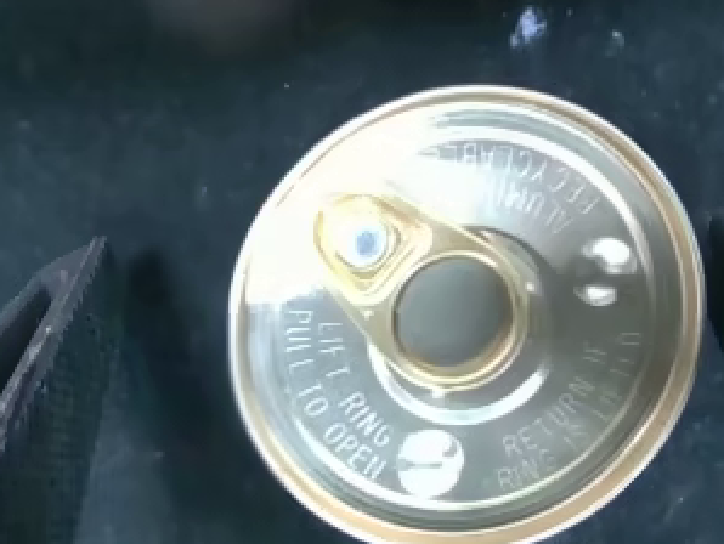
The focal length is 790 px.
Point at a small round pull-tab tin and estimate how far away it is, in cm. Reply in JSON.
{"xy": [465, 321], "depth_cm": 10.0}
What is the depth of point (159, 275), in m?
0.135
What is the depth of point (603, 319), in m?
0.102
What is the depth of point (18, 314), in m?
0.100
